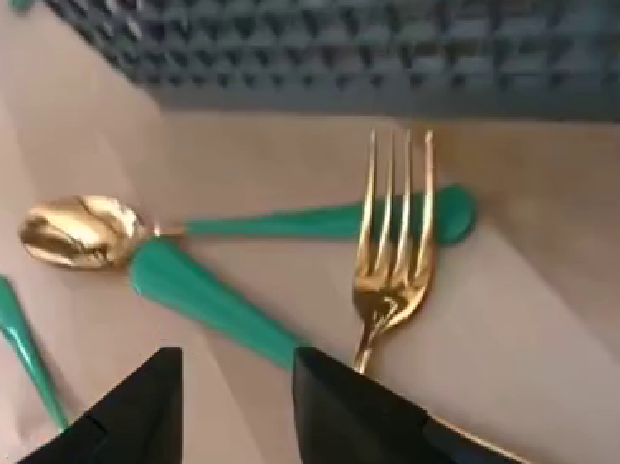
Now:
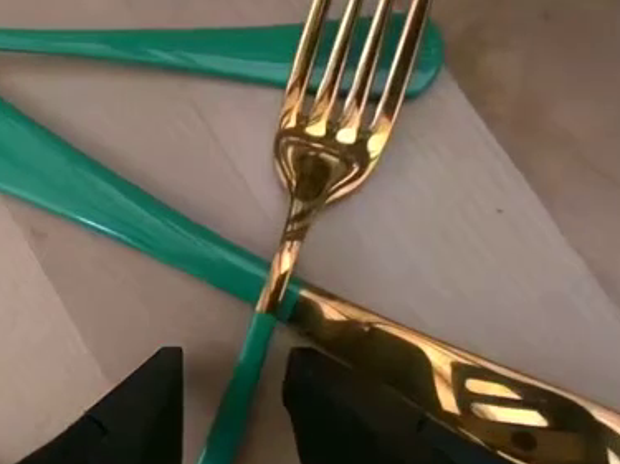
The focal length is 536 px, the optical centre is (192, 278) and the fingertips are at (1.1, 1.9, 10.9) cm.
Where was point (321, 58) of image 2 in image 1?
[378, 227]
